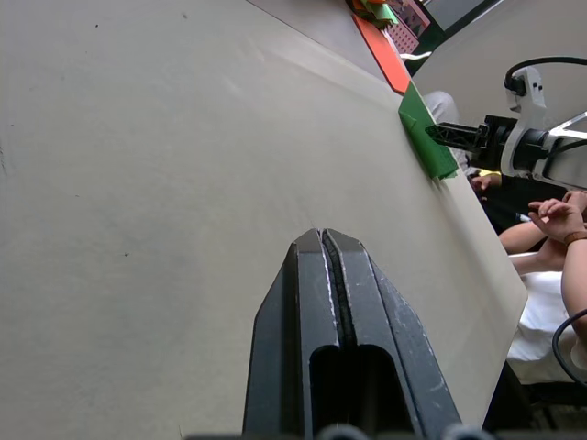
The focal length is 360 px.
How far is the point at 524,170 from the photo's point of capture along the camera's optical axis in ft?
1.38

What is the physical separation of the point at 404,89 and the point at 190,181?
0.51 metres

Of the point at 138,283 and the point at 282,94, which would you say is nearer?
the point at 138,283

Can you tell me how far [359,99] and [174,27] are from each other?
0.783 feet

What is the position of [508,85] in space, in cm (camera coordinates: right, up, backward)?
(24.4, 15.4, -41.3)

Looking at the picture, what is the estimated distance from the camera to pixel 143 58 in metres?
0.18

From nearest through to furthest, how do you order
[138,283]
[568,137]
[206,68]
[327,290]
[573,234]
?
[327,290], [138,283], [206,68], [568,137], [573,234]

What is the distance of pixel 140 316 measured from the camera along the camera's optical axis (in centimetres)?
12.6

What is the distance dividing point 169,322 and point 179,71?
0.14m

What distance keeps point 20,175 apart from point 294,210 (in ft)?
0.45

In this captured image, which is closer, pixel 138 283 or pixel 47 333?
pixel 47 333

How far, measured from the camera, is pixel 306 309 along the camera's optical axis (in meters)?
0.07

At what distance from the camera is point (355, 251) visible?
0.08 m

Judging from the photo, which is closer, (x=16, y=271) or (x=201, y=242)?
(x=16, y=271)

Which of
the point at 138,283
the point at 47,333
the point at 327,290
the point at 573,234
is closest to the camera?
the point at 327,290

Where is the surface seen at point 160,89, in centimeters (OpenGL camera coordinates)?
(-6.8, 6.6, -18.4)

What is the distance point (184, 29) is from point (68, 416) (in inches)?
8.28

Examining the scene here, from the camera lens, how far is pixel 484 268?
46.3cm

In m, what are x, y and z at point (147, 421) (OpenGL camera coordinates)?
(-0.046, -0.063, -0.113)

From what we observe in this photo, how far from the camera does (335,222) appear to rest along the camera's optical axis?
0.25m

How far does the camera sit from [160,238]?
5.74 inches

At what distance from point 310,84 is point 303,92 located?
0.02m

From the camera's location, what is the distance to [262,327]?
0.07m
